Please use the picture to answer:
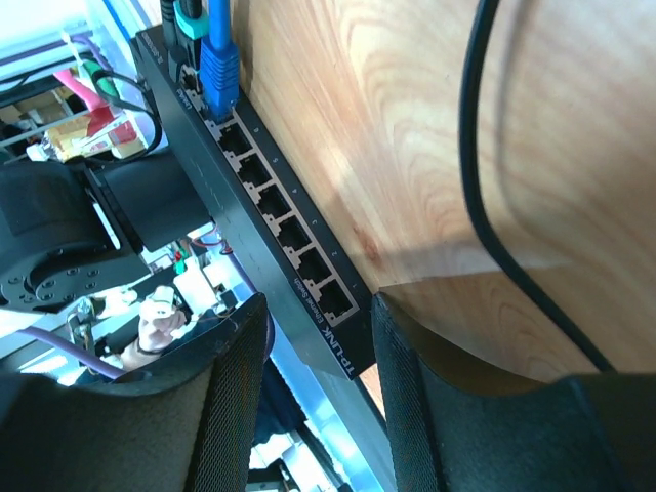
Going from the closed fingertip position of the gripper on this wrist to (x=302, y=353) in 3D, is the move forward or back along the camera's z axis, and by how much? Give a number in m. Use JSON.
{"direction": "forward", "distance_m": 0.043}

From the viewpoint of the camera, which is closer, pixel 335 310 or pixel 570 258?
pixel 570 258

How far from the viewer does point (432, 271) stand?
0.106m

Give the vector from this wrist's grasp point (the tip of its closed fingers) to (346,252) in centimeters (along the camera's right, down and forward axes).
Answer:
(1.0, -1.7, 0.6)

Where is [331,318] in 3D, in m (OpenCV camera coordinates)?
(0.003, 0.027, 0.145)

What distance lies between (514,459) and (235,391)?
63mm

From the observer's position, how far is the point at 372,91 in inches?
3.47

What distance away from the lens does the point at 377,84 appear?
0.086m

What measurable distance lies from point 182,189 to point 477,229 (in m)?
0.231

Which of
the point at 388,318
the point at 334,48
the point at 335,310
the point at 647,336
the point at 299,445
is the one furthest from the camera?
the point at 299,445

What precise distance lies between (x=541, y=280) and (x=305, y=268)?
9.0 centimetres

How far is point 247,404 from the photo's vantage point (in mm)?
105

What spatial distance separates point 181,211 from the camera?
26.9cm

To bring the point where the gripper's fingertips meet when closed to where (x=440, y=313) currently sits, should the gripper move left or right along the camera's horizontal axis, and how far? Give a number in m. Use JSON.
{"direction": "right", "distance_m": 0.035}

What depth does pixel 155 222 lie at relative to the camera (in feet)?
0.858

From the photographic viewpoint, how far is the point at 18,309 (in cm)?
23.0

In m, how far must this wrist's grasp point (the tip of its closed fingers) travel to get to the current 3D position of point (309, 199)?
0.039

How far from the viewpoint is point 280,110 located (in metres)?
0.138

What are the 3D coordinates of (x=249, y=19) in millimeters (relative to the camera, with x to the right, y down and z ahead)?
(-23, -70, 122)

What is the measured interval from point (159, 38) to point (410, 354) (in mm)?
154

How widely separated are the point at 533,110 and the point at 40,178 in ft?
0.881

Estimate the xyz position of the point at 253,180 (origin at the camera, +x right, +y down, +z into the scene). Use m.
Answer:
(-0.027, -0.025, 0.157)

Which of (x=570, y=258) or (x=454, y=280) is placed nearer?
(x=570, y=258)

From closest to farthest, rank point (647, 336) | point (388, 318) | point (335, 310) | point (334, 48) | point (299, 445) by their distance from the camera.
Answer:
point (647, 336), point (334, 48), point (388, 318), point (335, 310), point (299, 445)

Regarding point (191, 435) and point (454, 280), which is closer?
point (191, 435)

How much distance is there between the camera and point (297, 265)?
14.7 centimetres
